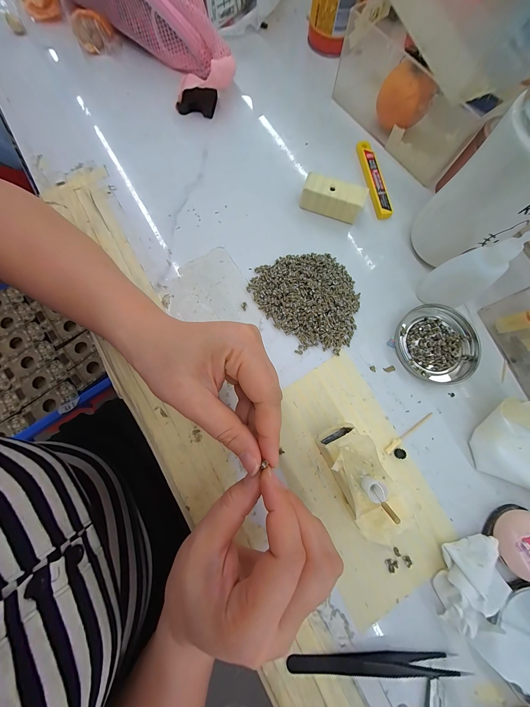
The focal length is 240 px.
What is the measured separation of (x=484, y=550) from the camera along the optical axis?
0.629 ft

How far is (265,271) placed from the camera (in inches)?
9.86

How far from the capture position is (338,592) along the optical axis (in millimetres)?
196

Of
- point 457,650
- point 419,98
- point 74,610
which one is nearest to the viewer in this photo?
point 74,610

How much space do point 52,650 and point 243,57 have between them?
638 mm

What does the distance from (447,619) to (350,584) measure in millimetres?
76

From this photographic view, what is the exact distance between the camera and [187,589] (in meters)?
0.137

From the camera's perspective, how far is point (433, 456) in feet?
0.727

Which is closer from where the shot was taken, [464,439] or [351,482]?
[351,482]

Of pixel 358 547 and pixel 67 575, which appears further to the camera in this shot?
pixel 358 547

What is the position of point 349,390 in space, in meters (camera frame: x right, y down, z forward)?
(0.081, 0.036, 0.232)

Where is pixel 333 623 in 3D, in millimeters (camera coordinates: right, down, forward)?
(54, 213, 191)

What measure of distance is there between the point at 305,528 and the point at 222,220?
0.288 metres

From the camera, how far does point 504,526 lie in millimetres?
199

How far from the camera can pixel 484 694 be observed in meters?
0.184

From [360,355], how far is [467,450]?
0.423ft

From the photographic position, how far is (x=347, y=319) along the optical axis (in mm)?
243

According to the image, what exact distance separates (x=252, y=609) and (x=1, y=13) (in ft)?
2.103

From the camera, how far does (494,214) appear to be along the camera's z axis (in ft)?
0.631

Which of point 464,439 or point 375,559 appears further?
point 464,439

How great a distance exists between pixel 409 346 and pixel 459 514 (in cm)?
15.3

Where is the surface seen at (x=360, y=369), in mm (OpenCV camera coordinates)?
(94, 16, 237)

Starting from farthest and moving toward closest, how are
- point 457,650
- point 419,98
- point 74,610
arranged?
point 419,98, point 457,650, point 74,610
